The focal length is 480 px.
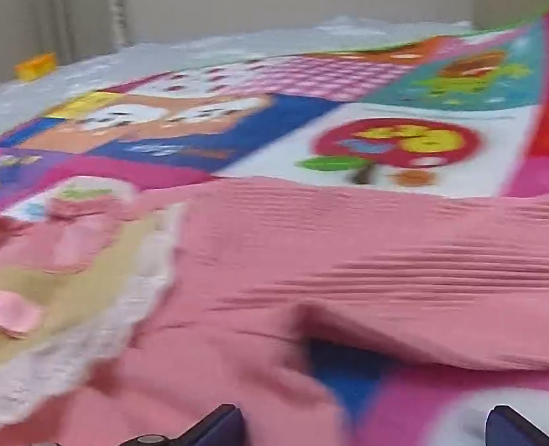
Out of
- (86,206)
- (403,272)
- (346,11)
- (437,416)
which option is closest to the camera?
(437,416)

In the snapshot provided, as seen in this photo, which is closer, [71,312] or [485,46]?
[71,312]

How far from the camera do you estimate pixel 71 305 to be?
20.2cm

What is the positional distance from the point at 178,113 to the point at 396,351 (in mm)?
461

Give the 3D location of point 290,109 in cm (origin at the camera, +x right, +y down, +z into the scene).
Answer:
(1.4, -11.5, 48.6)

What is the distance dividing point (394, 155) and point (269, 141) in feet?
0.36

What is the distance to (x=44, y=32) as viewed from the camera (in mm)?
2164

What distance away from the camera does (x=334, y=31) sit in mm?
1014

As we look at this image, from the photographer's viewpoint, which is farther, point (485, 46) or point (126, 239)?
point (485, 46)

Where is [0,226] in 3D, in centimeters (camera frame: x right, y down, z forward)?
(-20.4, -0.5, 32.1)

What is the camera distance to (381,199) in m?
0.25

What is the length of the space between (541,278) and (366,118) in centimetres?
28.0

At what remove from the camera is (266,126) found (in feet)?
1.45

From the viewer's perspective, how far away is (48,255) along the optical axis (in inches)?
10.70

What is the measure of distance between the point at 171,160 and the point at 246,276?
0.21 meters

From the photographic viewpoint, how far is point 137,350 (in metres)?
0.18

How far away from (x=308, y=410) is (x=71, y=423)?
81 millimetres

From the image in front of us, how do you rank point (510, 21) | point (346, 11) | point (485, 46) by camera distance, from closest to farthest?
point (485, 46) → point (510, 21) → point (346, 11)

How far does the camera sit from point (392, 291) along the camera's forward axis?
18.6cm

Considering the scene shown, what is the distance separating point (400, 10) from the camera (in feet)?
6.24

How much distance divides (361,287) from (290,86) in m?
0.42

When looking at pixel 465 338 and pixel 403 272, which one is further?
pixel 403 272

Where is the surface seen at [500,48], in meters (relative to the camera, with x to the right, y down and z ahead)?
(0.253, -0.215, 0.508)
